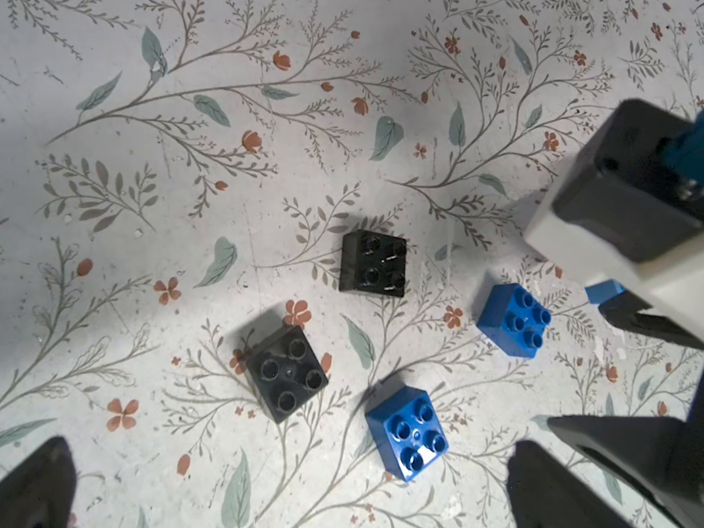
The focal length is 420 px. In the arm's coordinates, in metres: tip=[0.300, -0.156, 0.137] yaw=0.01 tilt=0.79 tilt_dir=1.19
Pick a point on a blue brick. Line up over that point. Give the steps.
Blue brick: pixel (406, 428)
Where the gripper would land: (213, 396)
Gap right in the picture ≈ 0.096 m
Gap up in the picture ≈ -0.017 m
Picture right, in the arm's axes = (cos(yaw), sin(yaw)) = (cos(0.01), sin(0.01)) = (1.000, 0.010)
Picture up, in the arm's axes = (-sin(yaw), cos(yaw)) = (-0.010, 1.000)
Move = gap right * picture right + gap up * picture up = 0.096 * (1.000, 0.010) + (-0.017) * (-0.010, 1.000) = (0.096, -0.016) m
Goal = tip + move = (0.300, -0.156) + (0.096, -0.016) = (0.396, -0.172) m
Length of the move = sqrt(0.096^2 + (-0.016)^2) = 0.097 m
Lined up to begin with (within 0.02 m)? 0.097 >= 0.02, so no
